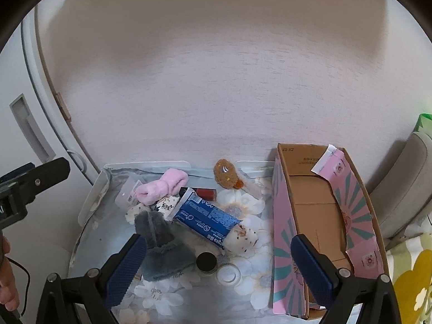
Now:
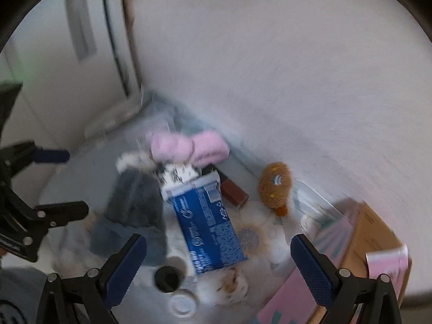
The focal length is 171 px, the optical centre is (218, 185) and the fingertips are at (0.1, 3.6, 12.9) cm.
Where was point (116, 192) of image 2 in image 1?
[140, 231]
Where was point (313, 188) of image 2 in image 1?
[248, 160]
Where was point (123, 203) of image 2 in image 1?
[150, 234]
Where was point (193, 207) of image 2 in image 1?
[190, 212]
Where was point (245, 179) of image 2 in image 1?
[206, 183]
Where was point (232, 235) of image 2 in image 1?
[222, 212]
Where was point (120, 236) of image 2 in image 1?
[161, 253]
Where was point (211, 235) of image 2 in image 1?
[212, 219]
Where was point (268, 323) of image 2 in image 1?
[283, 242]
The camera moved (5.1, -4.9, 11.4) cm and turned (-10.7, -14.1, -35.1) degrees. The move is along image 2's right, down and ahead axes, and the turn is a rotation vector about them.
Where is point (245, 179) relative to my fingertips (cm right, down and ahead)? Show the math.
Match in image 1: (206, 183)
Lens distortion: small
Corrected for the turn = (206, 183) rotated by (10.7, 14.1, 35.1) degrees = (259, 158)
Disparity in y = 158 − 179 = -21 px
Pixels from centre = 158 − 185 = -27 px
Depth = (focal length × move down − pixels from centre × move ahead) / disparity = (171 × (-4.9) − (-27) × 11.4) / (-21) = (-837.9 − (-307.8)) / (-21) = -530.1 / (-21) = 25.2 cm
Right of the camera = (x − centre x) × depth / focal length = (245 − 218) × 25.2 / 171 = 4.0 cm
Down from the camera = (y − centre y) × depth / focal length = (179 − 185) × 25.2 / 171 = -0.9 cm
Offset = (right, down, depth) − fingertips = (4.0, -0.9, 25.2) − (0.1, 3.6, 12.9) = (3.9, -4.5, 12.3) cm
Between the fingers? no
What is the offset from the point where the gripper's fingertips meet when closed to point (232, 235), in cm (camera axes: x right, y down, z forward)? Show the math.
Match in image 1: (222, 212)
Lens distortion: small
Corrected for the turn = (222, 212) rotated by (10.7, 14.1, 35.1) degrees = (255, 192)
Disparity in y = 192 − 235 = -43 px
Pixels from centre = 192 − 185 = 7 px
Depth = (focal length × move down − pixels from centre × move ahead) / disparity = (171 × (-4.9) − 7 × 11.4) / (-43) = (-837.9 − 79.8) / (-43) = -917.7 / (-43) = 21.3 cm
Right of the camera ≈ 1.8 cm
Down from the camera ≈ 6.4 cm
Offset = (right, down, depth) − fingertips = (1.8, 6.4, 21.3) − (0.1, 3.6, 12.9) = (1.7, 2.8, 8.4) cm
Between the fingers? no
